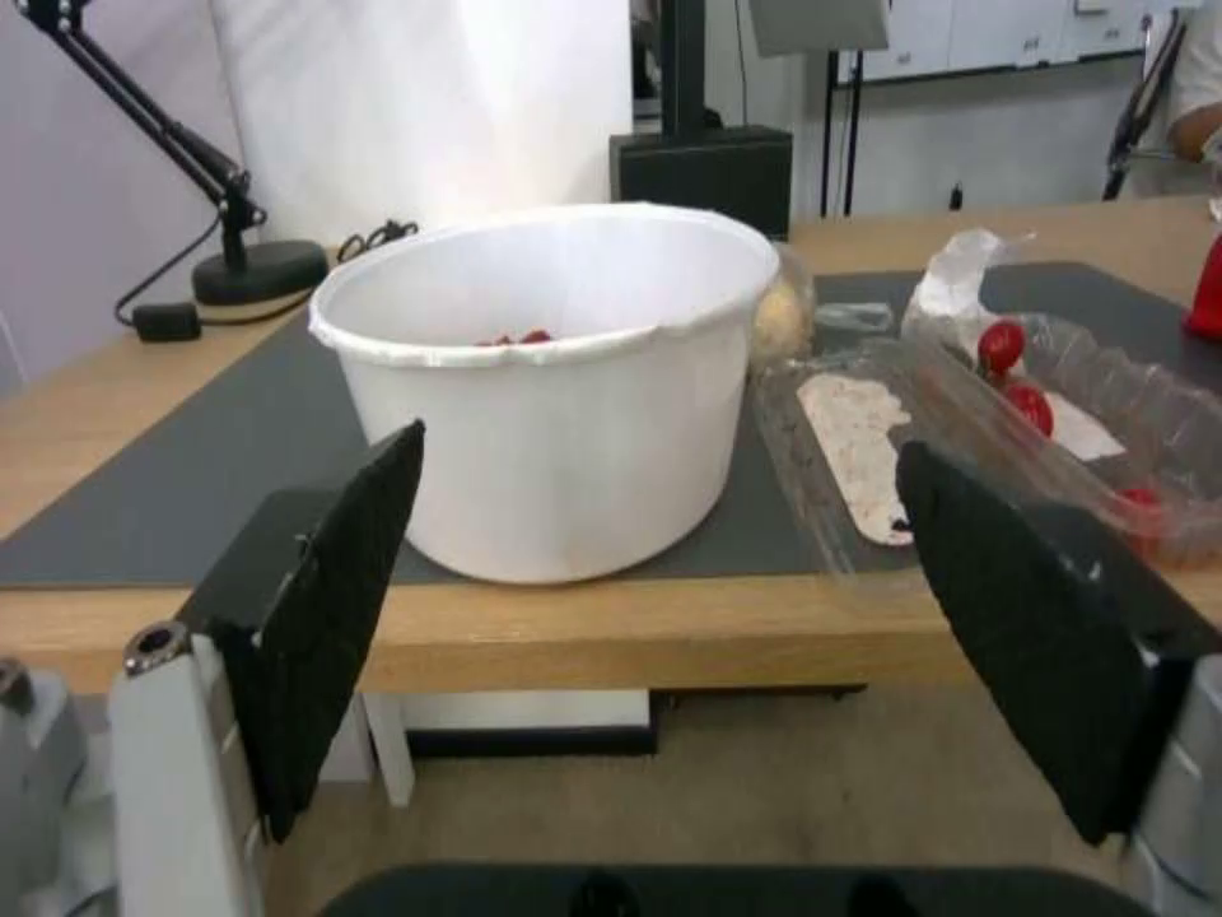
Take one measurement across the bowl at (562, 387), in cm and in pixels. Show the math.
Actual size ≈ 21.6 cm
Endpoints: (528, 215), (600, 575)
Size in the image = sqrt((600 - 528)^2 + (575 - 215)^2) = 367 px
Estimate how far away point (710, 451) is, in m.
0.290
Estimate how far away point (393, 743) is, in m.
1.147
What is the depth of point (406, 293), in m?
0.374
